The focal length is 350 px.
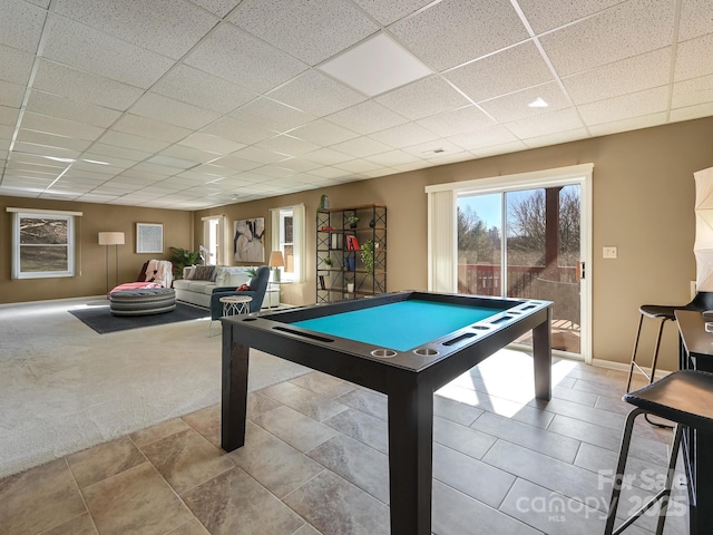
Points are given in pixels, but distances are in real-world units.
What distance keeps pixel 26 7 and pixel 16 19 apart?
16 centimetres

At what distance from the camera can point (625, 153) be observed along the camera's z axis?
3.52m

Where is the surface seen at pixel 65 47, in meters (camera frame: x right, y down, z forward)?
(-1.73, -1.30, 2.05)

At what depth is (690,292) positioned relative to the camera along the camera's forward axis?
322cm

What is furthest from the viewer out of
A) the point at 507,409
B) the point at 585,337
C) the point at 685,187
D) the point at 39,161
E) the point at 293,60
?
the point at 39,161

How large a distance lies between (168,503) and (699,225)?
3835mm

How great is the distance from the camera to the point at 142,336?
16.0ft

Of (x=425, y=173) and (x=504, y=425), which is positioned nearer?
(x=504, y=425)

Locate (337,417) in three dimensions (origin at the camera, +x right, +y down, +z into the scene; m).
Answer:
(-0.14, 1.10, 2.54)

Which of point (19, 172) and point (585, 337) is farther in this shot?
point (19, 172)

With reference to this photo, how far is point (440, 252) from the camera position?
193 inches

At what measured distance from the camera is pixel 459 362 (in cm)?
147

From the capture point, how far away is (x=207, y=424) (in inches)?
95.7

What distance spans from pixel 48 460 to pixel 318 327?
5.65ft

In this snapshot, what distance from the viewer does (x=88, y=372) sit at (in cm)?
342

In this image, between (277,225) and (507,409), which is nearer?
(507,409)

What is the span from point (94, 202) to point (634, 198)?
34.5 ft

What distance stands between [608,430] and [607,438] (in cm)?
12

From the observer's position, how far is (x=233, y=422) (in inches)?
81.8

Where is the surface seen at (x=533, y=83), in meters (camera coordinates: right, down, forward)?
(1.29, -1.34, 2.52)

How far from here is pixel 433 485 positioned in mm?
1773

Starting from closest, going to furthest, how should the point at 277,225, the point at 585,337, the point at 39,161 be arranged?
1. the point at 585,337
2. the point at 39,161
3. the point at 277,225

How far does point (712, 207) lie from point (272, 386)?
364 centimetres
